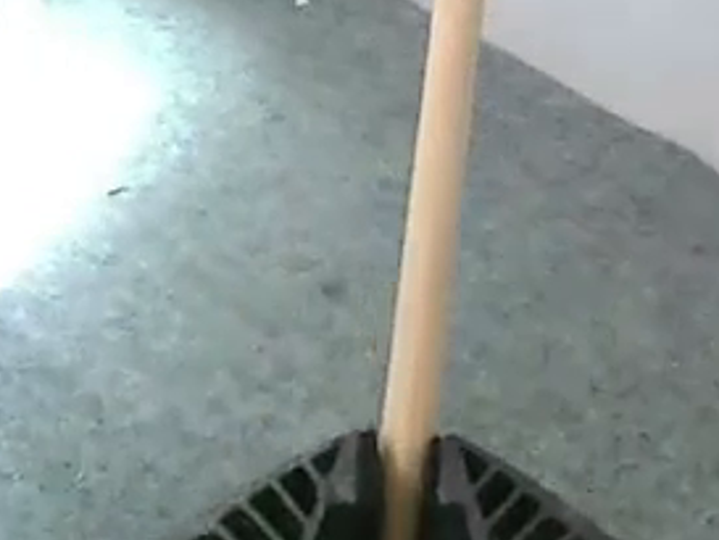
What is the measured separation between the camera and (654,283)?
538mm

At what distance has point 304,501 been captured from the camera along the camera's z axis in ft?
0.404

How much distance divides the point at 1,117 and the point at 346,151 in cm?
18.1

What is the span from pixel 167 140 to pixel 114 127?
0.030 meters

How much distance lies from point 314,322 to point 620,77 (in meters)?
0.222

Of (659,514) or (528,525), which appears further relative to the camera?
(659,514)

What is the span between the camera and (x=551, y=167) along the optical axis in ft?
1.944

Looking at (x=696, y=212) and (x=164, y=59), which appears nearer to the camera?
(x=696, y=212)

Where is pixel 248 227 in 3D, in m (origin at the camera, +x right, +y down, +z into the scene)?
(-0.052, -0.020, 0.576)

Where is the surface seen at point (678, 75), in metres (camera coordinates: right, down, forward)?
(0.163, -0.100, 0.593)

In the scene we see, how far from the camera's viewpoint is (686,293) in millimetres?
533

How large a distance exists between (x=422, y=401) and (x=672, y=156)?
0.488 m

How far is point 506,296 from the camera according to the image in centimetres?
53.8

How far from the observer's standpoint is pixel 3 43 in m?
0.683

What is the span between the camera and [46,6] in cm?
70.5

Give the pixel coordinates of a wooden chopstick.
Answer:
(449, 32)

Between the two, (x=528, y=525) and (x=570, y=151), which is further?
(x=570, y=151)

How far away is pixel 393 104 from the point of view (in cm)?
63.3
